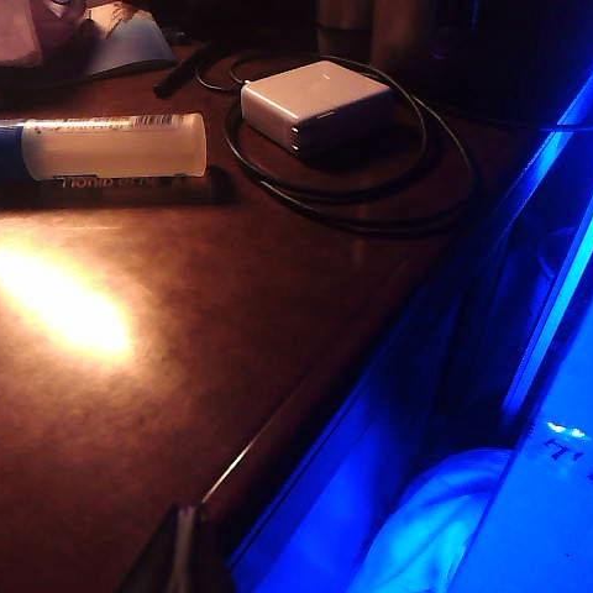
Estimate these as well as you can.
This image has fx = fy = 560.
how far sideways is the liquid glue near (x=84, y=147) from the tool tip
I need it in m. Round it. left 0.09 m
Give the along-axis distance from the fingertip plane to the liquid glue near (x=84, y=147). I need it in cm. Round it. around 28 cm
